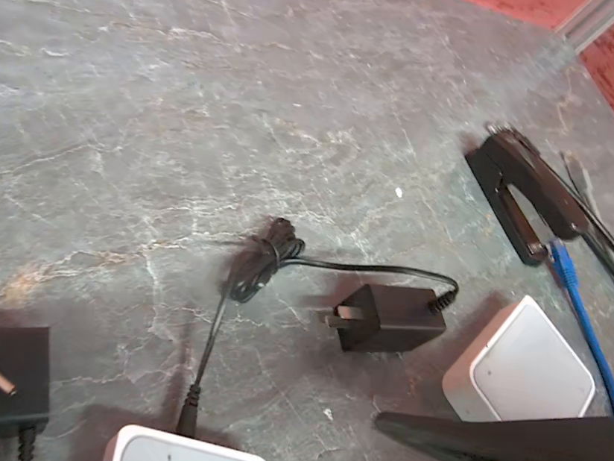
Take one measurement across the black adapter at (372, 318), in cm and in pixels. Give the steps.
Real span ~ 6.4 cm
Opposite edges: (328, 318), (443, 318)
Apparent span = 443 - 328 = 115 px
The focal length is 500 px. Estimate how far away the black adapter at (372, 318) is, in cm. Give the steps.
Depth = focal length * real span / apparent span = 500 * 6.4 / 115 = 27.8 cm
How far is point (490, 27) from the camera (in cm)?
60.4
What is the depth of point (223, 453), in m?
0.208
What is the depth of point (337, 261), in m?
0.318
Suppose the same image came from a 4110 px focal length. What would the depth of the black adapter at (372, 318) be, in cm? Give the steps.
Depth = focal length * real span / apparent span = 4110 * 6.4 / 115 = 228.7 cm
